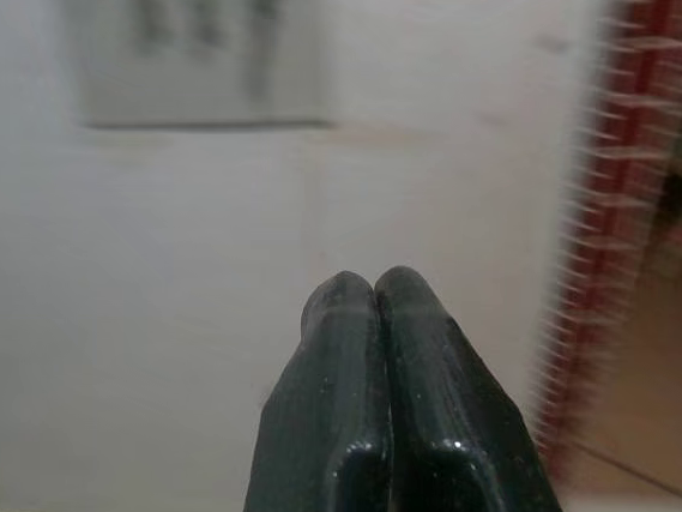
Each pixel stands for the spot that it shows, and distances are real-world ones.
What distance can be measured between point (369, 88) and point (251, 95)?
0.123 metres

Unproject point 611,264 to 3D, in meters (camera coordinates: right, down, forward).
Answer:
(0.299, 0.009, 0.538)

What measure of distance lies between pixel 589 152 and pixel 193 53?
421 millimetres

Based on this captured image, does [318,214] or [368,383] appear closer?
[368,383]

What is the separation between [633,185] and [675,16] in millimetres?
152

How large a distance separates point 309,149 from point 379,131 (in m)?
0.077

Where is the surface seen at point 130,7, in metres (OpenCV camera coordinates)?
(-0.210, -0.247, 0.475)

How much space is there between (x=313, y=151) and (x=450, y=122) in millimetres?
147

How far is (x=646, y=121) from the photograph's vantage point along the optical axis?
1.560ft

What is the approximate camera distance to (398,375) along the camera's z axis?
66 millimetres

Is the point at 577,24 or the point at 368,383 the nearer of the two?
the point at 368,383

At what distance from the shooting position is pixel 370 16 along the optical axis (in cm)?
46.4

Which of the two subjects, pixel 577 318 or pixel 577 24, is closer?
pixel 577 24

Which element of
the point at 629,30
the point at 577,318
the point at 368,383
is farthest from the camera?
the point at 577,318

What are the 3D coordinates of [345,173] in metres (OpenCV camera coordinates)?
(0.005, -0.091, 0.535)

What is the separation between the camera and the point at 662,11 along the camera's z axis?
1.435 feet

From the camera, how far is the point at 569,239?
55.3 centimetres

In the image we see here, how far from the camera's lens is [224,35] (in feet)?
1.568

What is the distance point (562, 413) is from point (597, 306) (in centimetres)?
17.3

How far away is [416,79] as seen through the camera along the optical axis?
1.600ft

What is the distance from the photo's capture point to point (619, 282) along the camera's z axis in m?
0.553

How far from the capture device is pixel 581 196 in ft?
1.736

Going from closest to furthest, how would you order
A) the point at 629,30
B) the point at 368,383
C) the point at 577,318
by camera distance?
1. the point at 368,383
2. the point at 629,30
3. the point at 577,318
